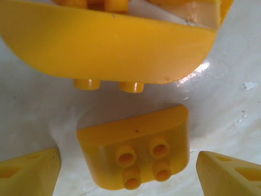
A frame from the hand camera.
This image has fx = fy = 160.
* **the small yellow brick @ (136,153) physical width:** 4 cm
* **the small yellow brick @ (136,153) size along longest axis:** 6 cm
